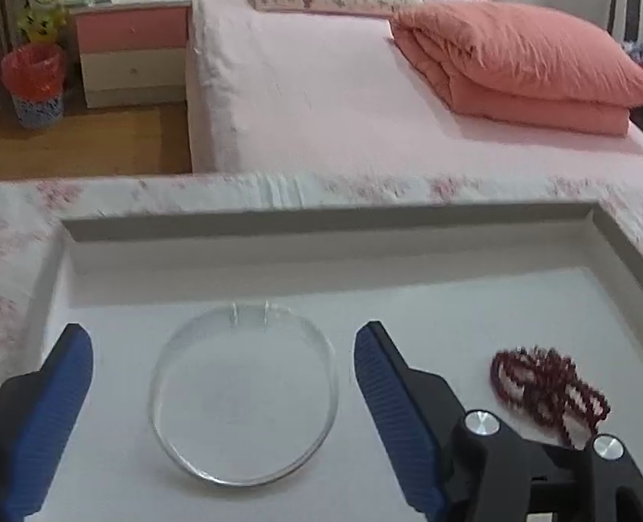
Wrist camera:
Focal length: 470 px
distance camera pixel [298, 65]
1.164 m, roughly.
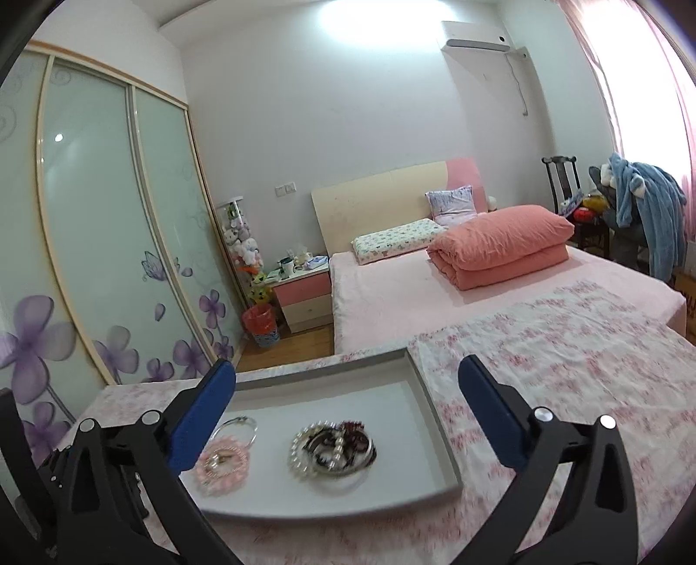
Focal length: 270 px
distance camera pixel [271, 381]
0.346 m, roughly.
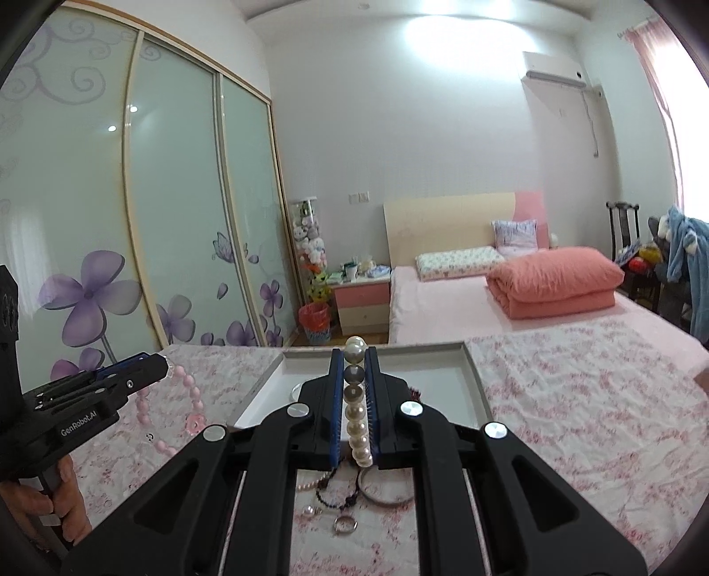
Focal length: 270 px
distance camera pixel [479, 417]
0.285 m, roughly.
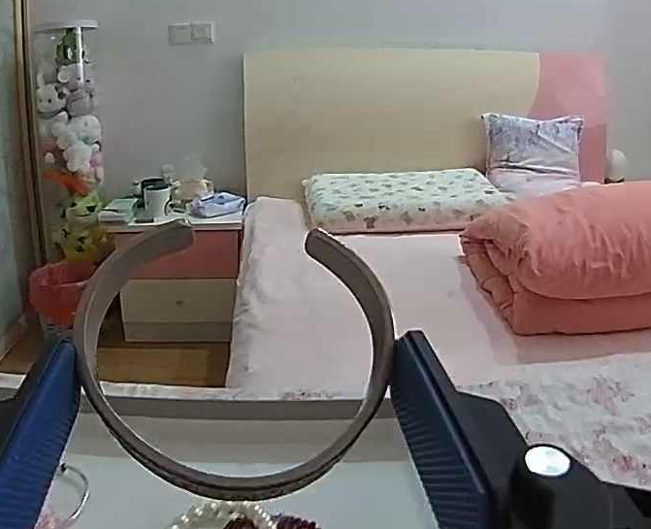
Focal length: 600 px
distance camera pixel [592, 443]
0.378 m, roughly.
